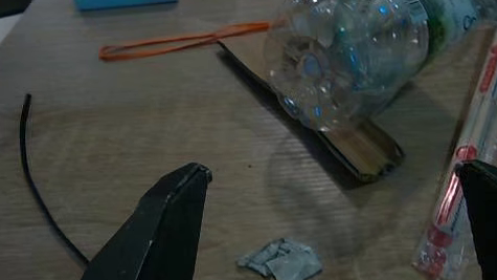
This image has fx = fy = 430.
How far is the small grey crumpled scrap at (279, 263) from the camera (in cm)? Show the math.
Actual span ≈ 2.0 cm
Edges: (273, 279), (291, 239)
Apparent span = √((291 - 273)² + (279 - 239)²) = 44 px
Depth = focal length × actual span / apparent span = 430 × 2.0 / 44 = 19.5 cm
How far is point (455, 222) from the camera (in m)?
0.197
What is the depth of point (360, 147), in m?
0.220
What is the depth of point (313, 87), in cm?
21.0
